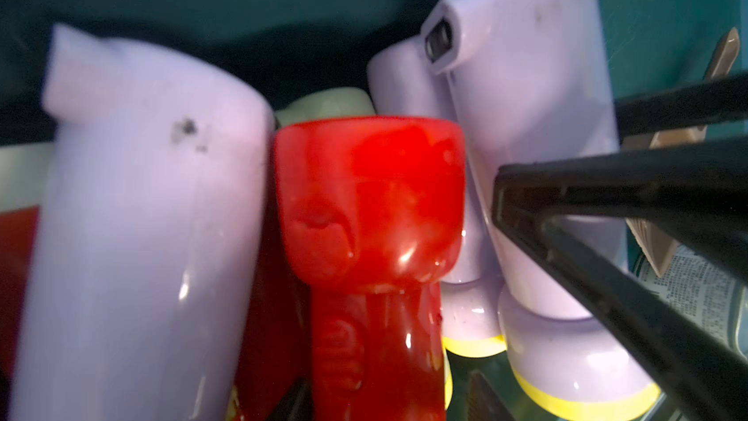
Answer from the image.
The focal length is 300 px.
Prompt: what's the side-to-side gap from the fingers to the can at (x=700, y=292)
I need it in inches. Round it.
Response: 9 to the right

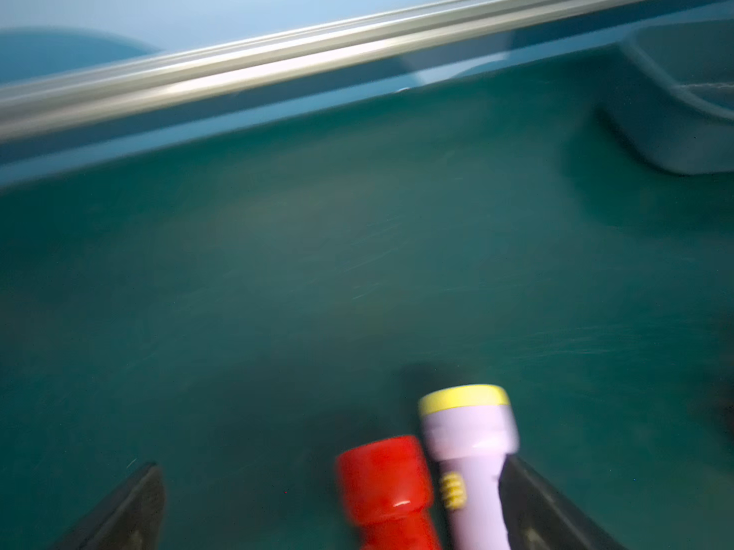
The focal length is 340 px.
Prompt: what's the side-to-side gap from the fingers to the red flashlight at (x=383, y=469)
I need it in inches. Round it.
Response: 1 to the right

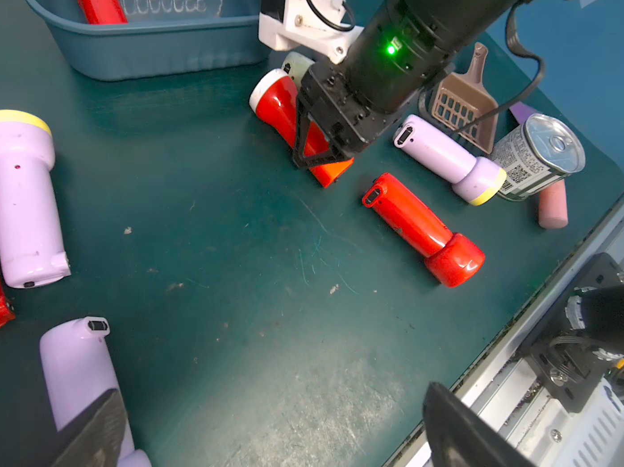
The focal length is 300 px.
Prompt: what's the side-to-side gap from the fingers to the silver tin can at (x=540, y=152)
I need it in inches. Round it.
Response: 11 to the right

